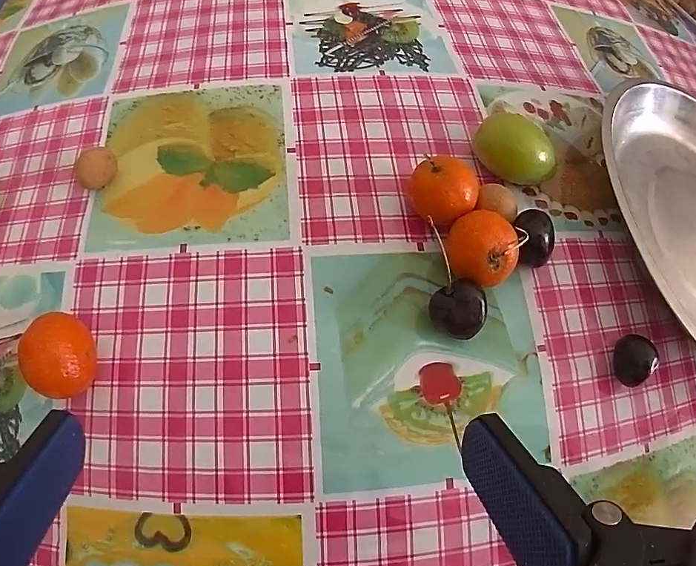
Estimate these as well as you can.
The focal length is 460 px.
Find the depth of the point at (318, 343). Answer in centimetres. 21.7 cm
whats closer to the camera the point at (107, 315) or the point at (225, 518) The point at (225, 518)
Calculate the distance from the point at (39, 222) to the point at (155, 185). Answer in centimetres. 7.8 cm
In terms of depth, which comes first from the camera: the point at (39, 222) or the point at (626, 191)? The point at (39, 222)
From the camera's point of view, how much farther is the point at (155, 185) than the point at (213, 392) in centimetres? 4.1 cm
